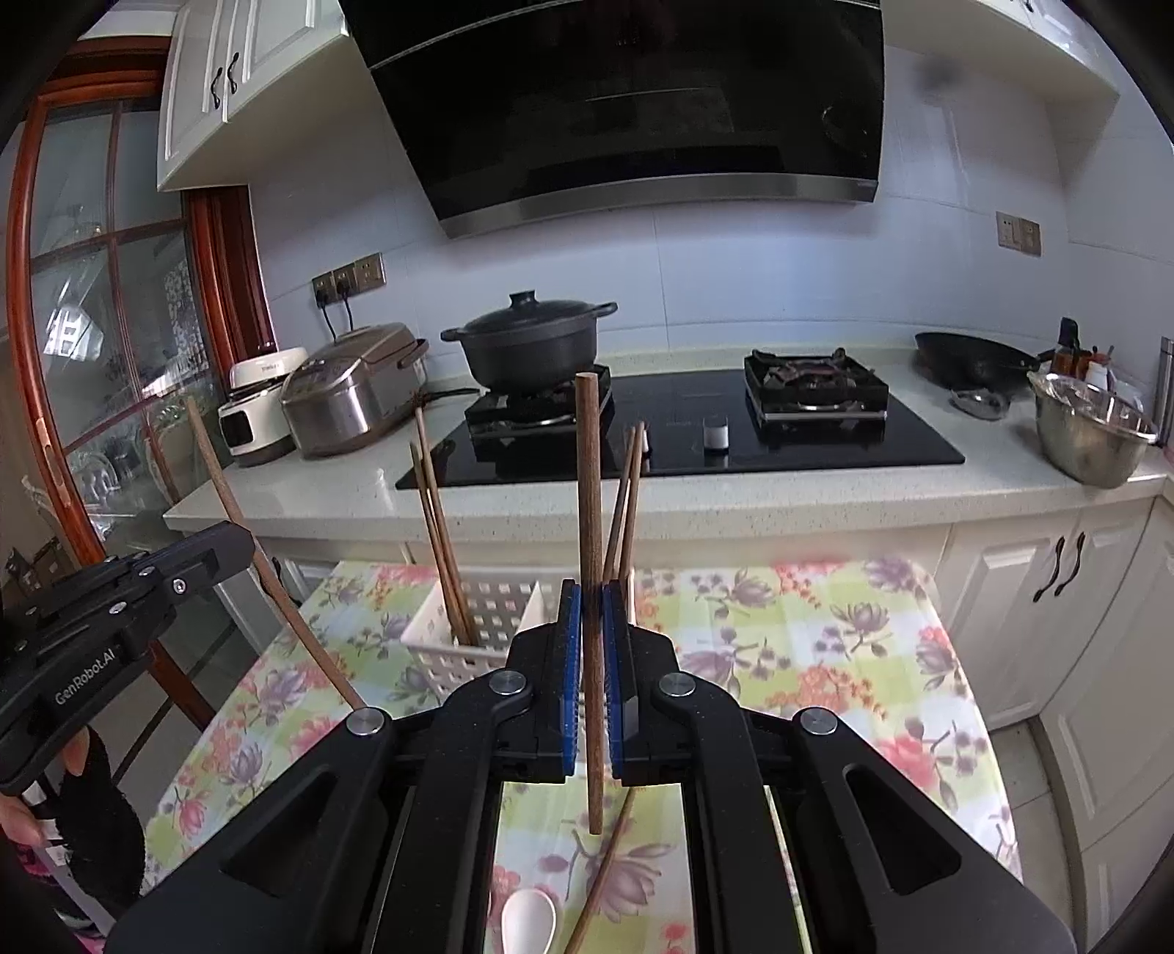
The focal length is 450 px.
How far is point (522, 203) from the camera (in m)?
0.76
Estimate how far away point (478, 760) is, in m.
0.06
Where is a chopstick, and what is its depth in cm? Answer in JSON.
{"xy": [271, 584], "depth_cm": 14.8}
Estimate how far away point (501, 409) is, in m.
0.71
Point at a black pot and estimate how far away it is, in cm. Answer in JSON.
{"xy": [532, 346], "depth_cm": 64.3}
